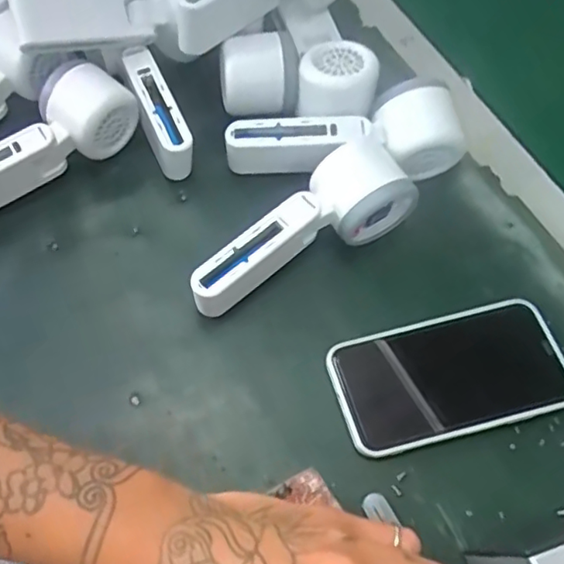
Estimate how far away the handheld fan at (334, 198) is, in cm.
38.6
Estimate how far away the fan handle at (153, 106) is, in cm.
43.7
